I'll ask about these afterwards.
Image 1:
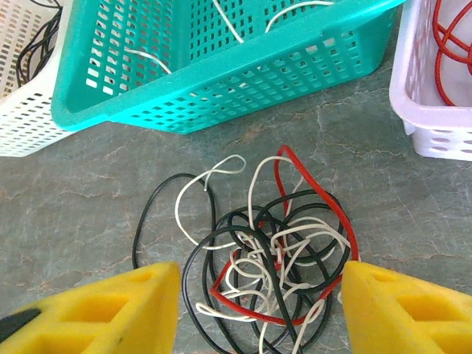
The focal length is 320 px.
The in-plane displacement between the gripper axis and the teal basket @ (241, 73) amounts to one centimetre to the left and four centimetres up.
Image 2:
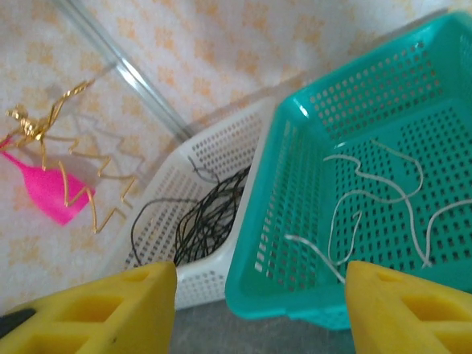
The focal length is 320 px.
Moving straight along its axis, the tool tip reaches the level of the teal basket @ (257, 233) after sixteen centimetres.
